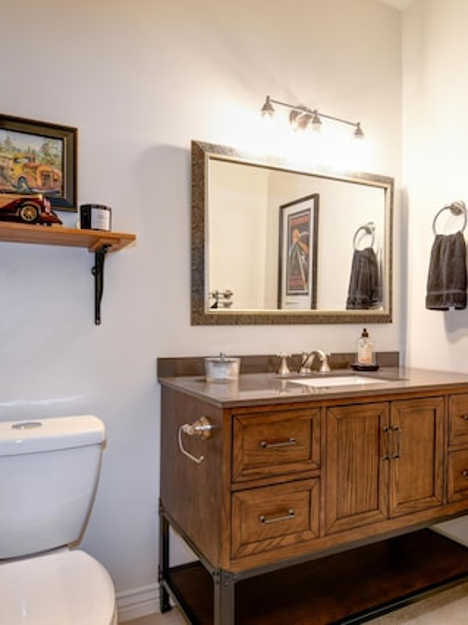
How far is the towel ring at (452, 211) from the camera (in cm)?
213.1
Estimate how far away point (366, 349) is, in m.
2.17
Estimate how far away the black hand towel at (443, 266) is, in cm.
204.9
